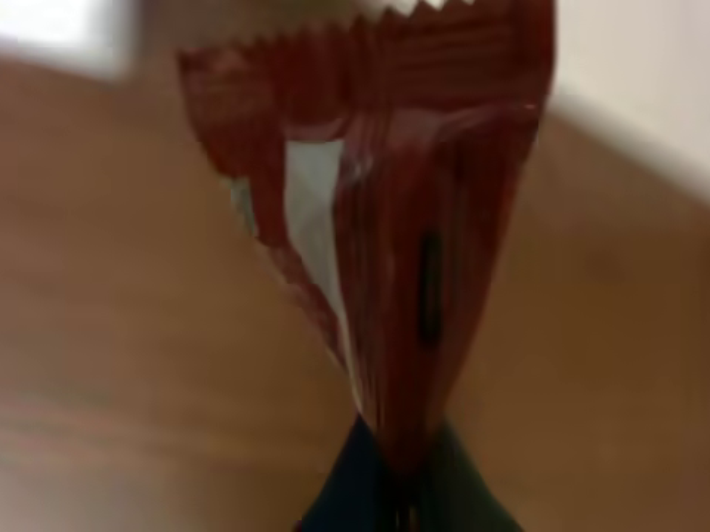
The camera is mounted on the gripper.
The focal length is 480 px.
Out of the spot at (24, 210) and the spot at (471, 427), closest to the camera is the spot at (24, 210).
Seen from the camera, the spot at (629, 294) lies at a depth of 20 inches.
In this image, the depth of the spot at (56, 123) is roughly 11 inches.
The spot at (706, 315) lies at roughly 23 inches from the camera.
